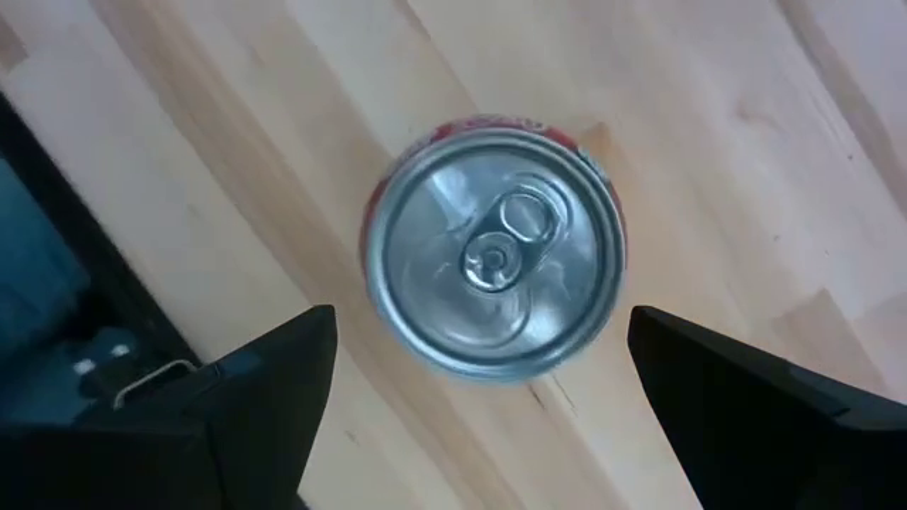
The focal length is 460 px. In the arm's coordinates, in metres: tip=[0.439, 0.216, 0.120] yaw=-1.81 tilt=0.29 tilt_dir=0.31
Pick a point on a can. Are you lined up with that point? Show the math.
Can: at (492, 240)
Spot straight below the gripper: (495, 328)
Gap right in the picture ≈ -0.001 m
Gap up in the picture ≈ 0.021 m
Picture right, in the arm's axes = (cos(yaw), sin(yaw)) = (cos(-1.81), sin(-1.81)) = (-0.237, -0.972)
Picture up, in the arm's axes = (-sin(yaw), cos(yaw)) = (0.972, -0.237)
Move = gap right * picture right + gap up * picture up = -0.001 * (-0.237, -0.972) + 0.021 * (0.972, -0.237) = (0.021, -0.004) m
New position = tip + move = (0.439, 0.216) + (0.021, -0.004) = (0.460, 0.212) m
Length of the move = sqrt(0.021^2 + (-0.004)^2) = 0.021 m
Lined up (within 0.02 m)? 0.021 >= 0.02, so no
